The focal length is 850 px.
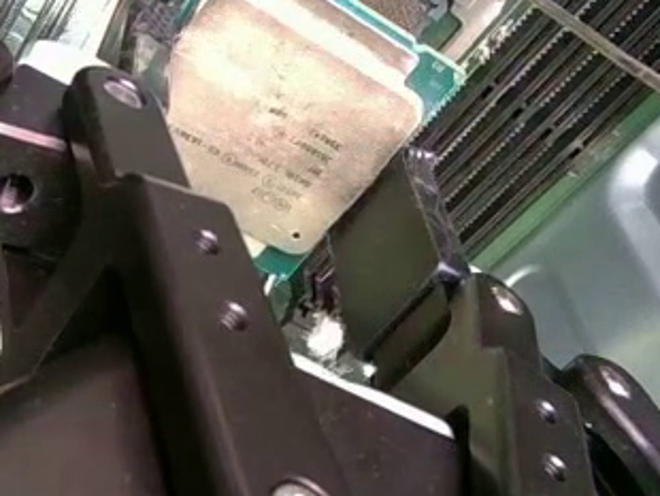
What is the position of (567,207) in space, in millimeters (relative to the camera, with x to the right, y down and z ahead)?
(63, -11, 239)

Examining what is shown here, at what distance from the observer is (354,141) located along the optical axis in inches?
6.00

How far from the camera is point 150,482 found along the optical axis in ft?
0.23

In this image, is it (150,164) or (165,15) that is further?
(165,15)

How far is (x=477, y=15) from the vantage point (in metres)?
0.20

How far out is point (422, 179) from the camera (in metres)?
0.15

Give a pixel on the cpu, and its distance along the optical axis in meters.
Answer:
[292, 116], 0.148 meters

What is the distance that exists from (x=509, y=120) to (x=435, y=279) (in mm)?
94

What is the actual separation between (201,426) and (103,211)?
0.116 feet

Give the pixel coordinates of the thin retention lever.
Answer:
[601, 41]

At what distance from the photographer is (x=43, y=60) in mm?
122

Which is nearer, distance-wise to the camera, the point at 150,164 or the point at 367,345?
the point at 150,164

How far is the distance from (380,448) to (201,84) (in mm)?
76

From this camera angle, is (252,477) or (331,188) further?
(331,188)

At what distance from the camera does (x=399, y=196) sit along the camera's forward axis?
5.93 inches

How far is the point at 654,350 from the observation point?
196 mm

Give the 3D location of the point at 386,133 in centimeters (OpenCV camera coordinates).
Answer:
(0.9, -2.0, 15.2)

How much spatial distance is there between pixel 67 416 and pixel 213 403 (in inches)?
0.49

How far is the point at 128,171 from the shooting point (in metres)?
0.10
